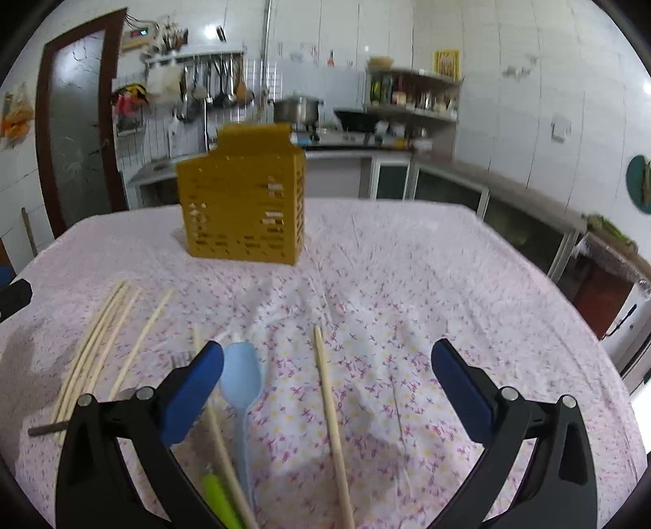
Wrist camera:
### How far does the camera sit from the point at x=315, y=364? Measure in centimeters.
18.8

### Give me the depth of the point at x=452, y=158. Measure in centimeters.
158.3

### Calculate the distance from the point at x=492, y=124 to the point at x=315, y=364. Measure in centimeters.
193.4

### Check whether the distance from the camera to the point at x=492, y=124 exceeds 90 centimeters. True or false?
True

